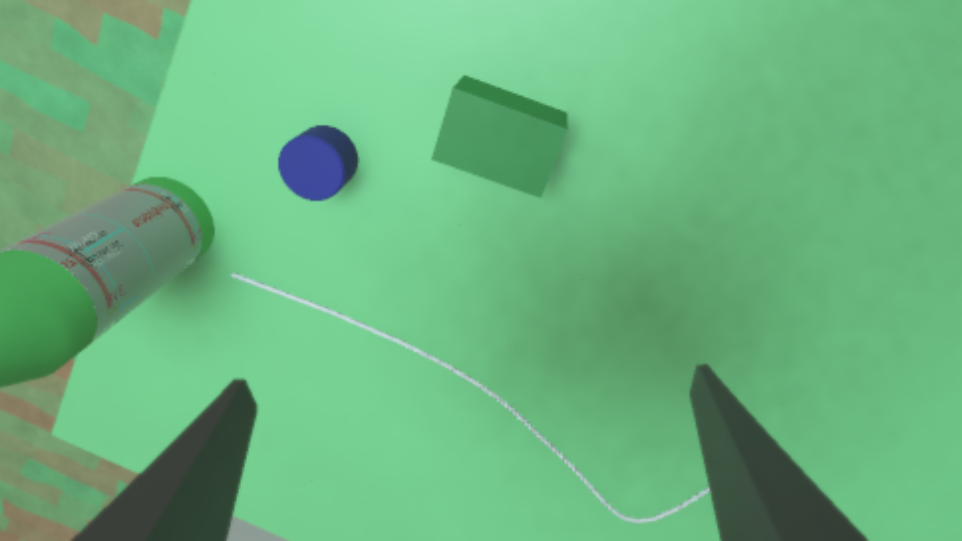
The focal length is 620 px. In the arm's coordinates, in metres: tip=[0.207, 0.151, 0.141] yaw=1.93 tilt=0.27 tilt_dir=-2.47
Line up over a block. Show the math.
Block: pixel (499, 136)
Going straight down, the gripper lands at: (521, 157)
Gap right in the image ~ -0.011 m
Gap up in the image ~ 0.011 m
Image right, in the arm's axes = (cos(yaw), sin(yaw)) = (cos(1.93), sin(1.93)) = (-0.352, 0.936)
Image up, in the arm's axes = (-sin(yaw), cos(yaw)) = (-0.936, -0.352)
Move = gap right * image right + gap up * image up = -0.011 * (-0.352, 0.936) + 0.011 * (-0.936, -0.352) = (-0.006, -0.014) m
Goal = tip + move = (0.207, 0.151) + (-0.006, -0.014) = (0.201, 0.137) m
Length of the move = sqrt((-0.006)**2 + (-0.014)**2) = 0.015 m
Lined up already (within 0.02 m)? 0.015 < 0.02, so yes
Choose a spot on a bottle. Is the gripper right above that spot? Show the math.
Bottle: pixel (42, 299)
Going straight down, the gripper lands at: (521, 157)
Gap right in the image ~ -0.204 m
Gap up in the image ~ -0.038 m
Image right, in the arm's axes = (cos(yaw), sin(yaw)) = (cos(1.93), sin(1.93)) = (-0.352, 0.936)
Image up, in the arm's axes = (-sin(yaw), cos(yaw)) = (-0.936, -0.352)
Move = gap right * image right + gap up * image up = -0.204 * (-0.352, 0.936) + (-0.038) * (-0.936, -0.352) = (0.107, -0.178) m
Goal = tip + move = (0.207, 0.151) + (0.107, -0.178) = (0.314, -0.027) m
Length of the move = sqrt(0.107**2 + (-0.178)**2) = 0.208 m
Lined up (within 0.02 m)? 0.208 >= 0.02, so no
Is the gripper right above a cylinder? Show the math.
Cylinder: pixel (319, 162)
Going straight down, the gripper lands at: (521, 157)
Gap right in the image ~ -0.113 m
Gap up in the image ~ -0.006 m
Image right, in the arm's axes = (cos(yaw), sin(yaw)) = (cos(1.93), sin(1.93)) = (-0.352, 0.936)
Image up, in the arm's axes = (-sin(yaw), cos(yaw)) = (-0.936, -0.352)
Move = gap right * image right + gap up * image up = -0.113 * (-0.352, 0.936) + (-0.006) * (-0.936, -0.352) = (0.045, -0.104) m
Goal = tip + move = (0.207, 0.151) + (0.045, -0.104) = (0.252, 0.047) m
Length of the move = sqrt(0.045**2 + (-0.104)**2) = 0.113 m
Lined up (within 0.02 m)? 0.113 >= 0.02, so no
